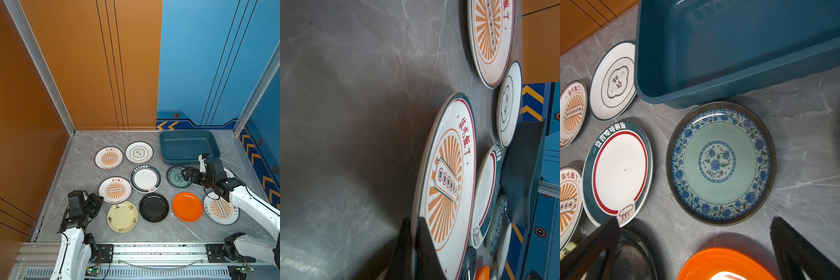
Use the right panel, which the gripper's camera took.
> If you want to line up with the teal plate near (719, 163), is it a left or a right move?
Right, judging by the image.
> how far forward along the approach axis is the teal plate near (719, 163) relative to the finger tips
About 12 cm.
